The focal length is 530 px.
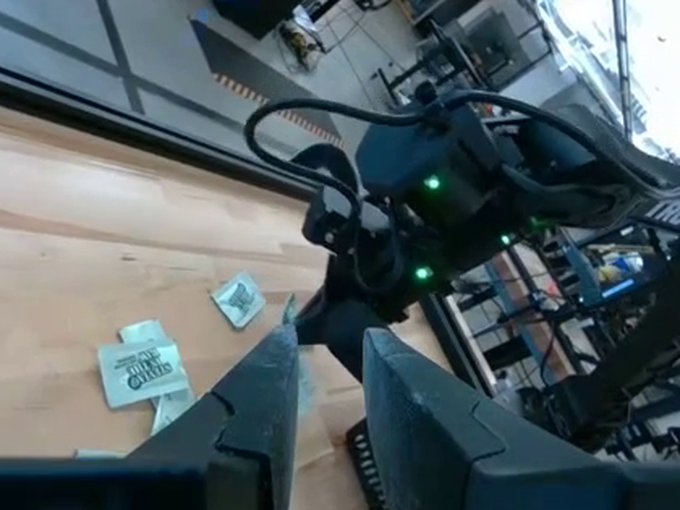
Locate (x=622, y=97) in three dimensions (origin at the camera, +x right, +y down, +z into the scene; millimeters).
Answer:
(2181, -1218, 4300)

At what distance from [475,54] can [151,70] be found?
3.143 m

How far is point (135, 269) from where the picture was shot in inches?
13.73

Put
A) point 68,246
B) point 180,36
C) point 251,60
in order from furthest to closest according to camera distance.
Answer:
1. point 251,60
2. point 180,36
3. point 68,246

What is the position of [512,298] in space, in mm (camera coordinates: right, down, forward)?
(521, 134, 1655)

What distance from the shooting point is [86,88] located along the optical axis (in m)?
1.840

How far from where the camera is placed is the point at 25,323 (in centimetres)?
26.1

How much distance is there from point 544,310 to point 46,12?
80.47 inches

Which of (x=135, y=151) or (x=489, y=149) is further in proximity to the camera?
(x=135, y=151)

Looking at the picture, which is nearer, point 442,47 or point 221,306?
point 221,306

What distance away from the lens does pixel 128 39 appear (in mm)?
2250

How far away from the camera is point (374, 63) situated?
479.6 cm

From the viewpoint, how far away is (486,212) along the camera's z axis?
1.182 ft

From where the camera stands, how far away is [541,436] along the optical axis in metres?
0.068

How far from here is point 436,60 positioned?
482.8 cm

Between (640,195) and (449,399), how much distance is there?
32.5 centimetres

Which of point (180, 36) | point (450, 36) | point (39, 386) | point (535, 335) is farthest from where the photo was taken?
point (450, 36)

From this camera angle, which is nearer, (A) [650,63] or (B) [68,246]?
(B) [68,246]

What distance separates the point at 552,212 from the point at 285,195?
1.112ft

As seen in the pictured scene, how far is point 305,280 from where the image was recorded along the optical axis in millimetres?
542

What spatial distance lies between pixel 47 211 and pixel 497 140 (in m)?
0.289

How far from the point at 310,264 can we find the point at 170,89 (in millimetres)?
2036

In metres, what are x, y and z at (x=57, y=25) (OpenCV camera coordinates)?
(-1.071, -0.874, 1.897)
